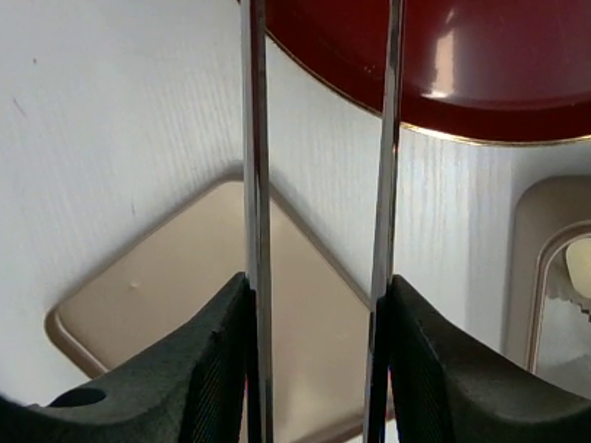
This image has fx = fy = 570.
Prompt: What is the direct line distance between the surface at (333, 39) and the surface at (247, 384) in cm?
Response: around 18.8 cm

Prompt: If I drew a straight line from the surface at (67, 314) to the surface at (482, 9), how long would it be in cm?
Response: around 30.7 cm

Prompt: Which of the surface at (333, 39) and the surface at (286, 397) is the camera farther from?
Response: the surface at (286, 397)

